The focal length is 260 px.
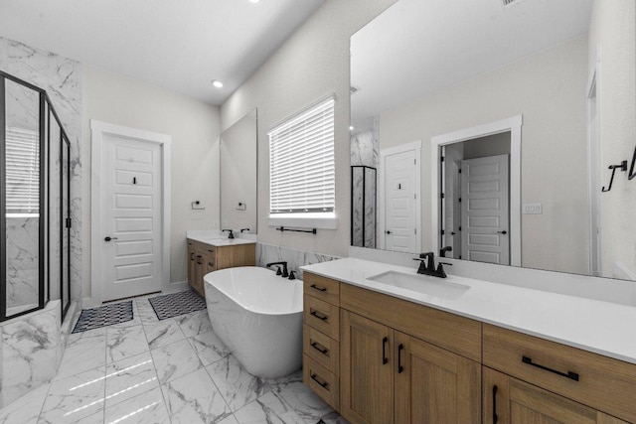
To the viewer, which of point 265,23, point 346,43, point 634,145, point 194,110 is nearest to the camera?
point 634,145

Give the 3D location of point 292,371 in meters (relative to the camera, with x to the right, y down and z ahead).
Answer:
(-0.19, 1.18, 1.92)

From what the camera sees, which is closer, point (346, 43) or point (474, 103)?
point (474, 103)

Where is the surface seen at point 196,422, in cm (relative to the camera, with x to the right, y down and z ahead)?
(-70, 121, 149)

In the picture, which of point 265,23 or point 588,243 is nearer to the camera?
point 588,243

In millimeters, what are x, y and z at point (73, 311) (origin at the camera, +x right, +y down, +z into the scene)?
(-2688, 1090, 2844)

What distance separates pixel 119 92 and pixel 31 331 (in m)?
2.99

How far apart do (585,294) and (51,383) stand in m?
3.23

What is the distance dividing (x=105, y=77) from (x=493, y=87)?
4311 millimetres

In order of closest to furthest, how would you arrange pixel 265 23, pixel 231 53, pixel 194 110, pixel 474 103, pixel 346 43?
pixel 474 103 < pixel 346 43 < pixel 265 23 < pixel 231 53 < pixel 194 110

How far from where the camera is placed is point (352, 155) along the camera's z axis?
2.07 metres

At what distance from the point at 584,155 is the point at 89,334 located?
395 cm

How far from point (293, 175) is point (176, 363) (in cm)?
195

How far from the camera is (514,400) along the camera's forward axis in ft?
2.70

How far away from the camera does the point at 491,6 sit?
1334 mm

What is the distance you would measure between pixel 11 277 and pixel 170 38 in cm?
257

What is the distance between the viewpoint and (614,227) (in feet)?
3.27

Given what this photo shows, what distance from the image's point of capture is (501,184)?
1293 mm

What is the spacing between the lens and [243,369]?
1995mm

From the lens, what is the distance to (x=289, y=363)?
1872 mm

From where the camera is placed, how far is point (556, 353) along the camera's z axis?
74 centimetres

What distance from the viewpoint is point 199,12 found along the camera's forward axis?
7.92 ft
